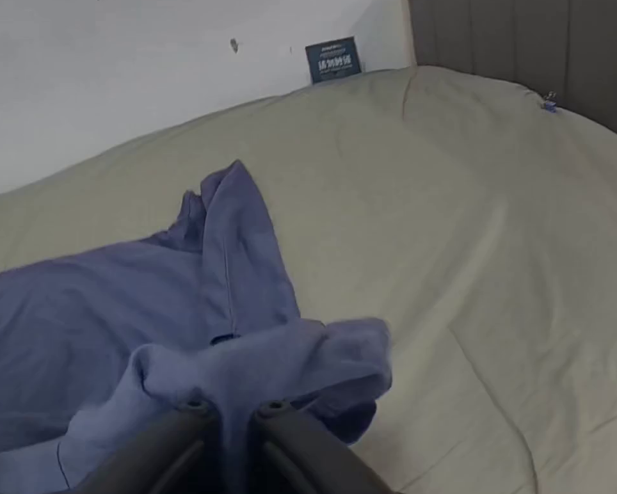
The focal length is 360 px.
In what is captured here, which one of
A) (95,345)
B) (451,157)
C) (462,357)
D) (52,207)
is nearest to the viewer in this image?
(462,357)

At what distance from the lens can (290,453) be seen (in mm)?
73

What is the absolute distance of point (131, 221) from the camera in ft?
1.864

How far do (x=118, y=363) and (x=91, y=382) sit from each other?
3.8 centimetres

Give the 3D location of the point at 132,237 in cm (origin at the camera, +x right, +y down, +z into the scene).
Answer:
(-27.4, -1.3, 52.5)

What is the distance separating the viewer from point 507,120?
602mm

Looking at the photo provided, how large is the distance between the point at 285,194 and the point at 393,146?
215 millimetres

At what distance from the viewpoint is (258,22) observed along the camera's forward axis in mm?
976

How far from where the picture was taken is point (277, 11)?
38.33 inches

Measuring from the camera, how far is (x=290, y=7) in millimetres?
976

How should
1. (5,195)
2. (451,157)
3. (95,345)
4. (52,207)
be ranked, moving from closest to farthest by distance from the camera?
(95,345), (451,157), (52,207), (5,195)

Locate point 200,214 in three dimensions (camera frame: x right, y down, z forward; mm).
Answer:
(-151, -45, 496)

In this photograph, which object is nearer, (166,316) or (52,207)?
(166,316)

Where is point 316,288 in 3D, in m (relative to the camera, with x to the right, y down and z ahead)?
(0.009, 0.046, 0.396)

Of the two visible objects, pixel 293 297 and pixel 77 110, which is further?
pixel 77 110

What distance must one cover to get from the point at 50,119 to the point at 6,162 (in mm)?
240

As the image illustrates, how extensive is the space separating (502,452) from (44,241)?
75.1cm

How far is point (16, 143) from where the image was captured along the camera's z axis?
2.959ft

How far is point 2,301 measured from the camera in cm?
42.5

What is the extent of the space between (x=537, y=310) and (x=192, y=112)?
1072mm

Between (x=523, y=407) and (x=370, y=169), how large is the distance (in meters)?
0.408

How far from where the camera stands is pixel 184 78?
3.278 ft

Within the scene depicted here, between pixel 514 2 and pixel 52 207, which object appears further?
pixel 52 207
